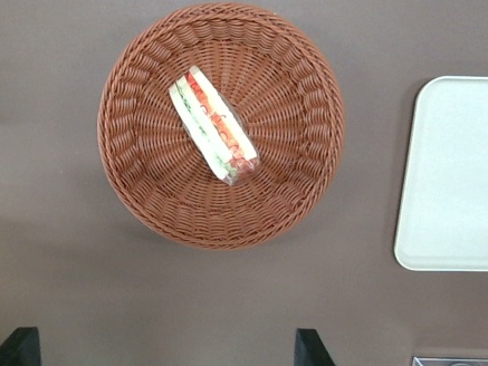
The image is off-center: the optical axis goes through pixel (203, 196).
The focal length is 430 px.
**Question:** Give the position of the sandwich in the camera frame (x right, y up, z backward), in inches.
**Answer:** (0.5, 3.1, -18.7)

